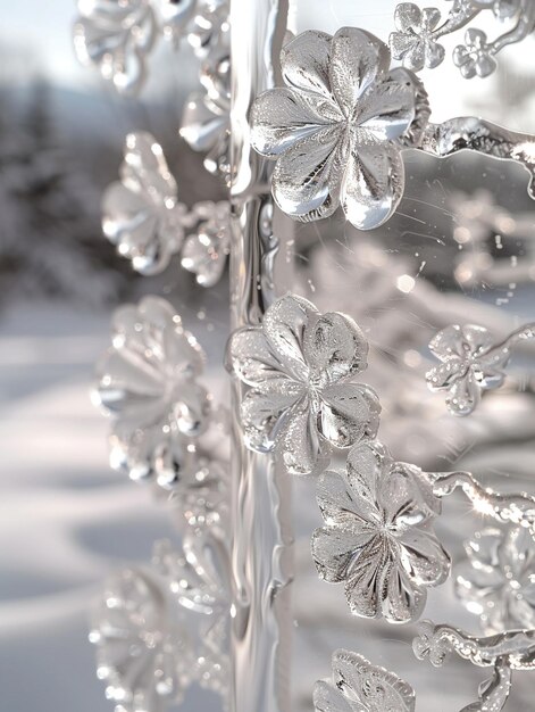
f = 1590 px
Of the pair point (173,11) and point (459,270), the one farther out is point (173,11).
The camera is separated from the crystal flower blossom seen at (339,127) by 38.4 cm.
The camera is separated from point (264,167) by 42.2 cm.
